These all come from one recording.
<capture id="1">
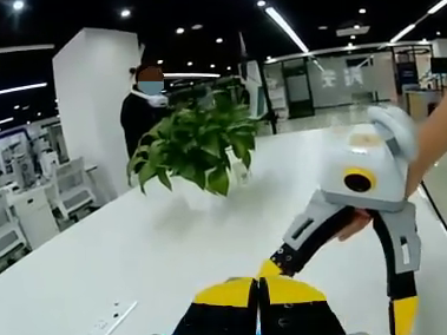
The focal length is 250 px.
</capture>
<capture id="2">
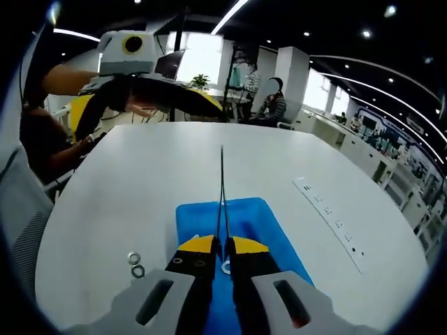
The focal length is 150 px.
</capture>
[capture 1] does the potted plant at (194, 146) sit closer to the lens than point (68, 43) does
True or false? true
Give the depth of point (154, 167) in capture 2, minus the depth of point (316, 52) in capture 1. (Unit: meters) -4.76 m
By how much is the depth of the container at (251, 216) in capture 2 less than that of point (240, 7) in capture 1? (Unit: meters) 3.31 m
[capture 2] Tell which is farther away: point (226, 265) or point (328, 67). point (328, 67)
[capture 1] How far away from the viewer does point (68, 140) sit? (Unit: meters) 3.14 m
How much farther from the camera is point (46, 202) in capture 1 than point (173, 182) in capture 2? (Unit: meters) 1.78 m
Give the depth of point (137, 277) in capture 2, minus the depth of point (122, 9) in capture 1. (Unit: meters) -2.65 m
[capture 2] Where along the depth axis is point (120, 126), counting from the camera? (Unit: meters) 0.51 m
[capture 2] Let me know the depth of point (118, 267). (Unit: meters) 0.12 m
